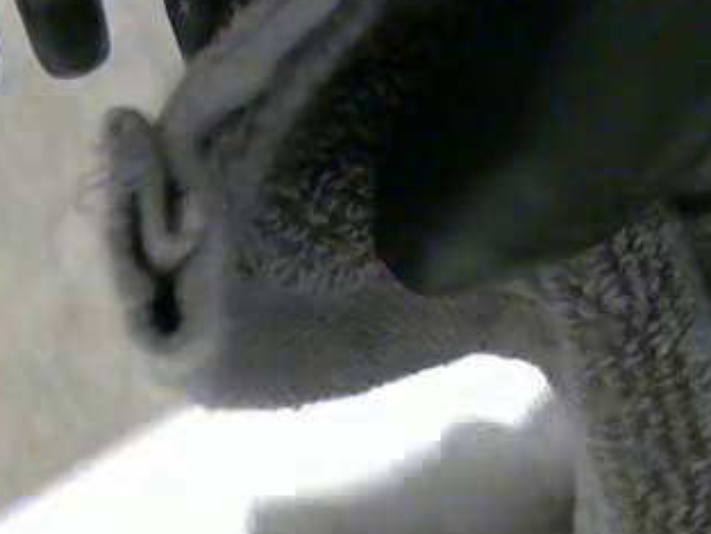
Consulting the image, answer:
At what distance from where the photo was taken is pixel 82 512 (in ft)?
1.767

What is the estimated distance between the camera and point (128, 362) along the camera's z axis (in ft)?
2.106

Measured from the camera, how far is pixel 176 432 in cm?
61.3

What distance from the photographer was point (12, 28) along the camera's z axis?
60.4cm

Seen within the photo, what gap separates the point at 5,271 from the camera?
0.610m

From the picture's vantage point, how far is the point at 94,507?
0.539 m

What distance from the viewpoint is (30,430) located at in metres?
0.620

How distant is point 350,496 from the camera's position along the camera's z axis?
0.269 m
